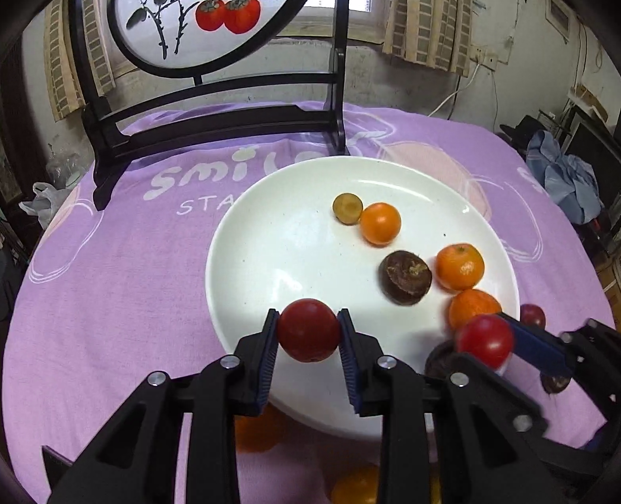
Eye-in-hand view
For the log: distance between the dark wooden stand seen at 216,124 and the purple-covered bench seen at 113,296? 24.4 centimetres.
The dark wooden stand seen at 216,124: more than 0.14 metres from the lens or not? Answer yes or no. Yes.
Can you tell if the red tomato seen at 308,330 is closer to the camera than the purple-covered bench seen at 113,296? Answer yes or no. Yes.
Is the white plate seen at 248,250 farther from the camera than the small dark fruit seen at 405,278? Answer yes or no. Yes.
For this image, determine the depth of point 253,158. 28.5 centimetres.
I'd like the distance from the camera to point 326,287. 18.4 centimetres.
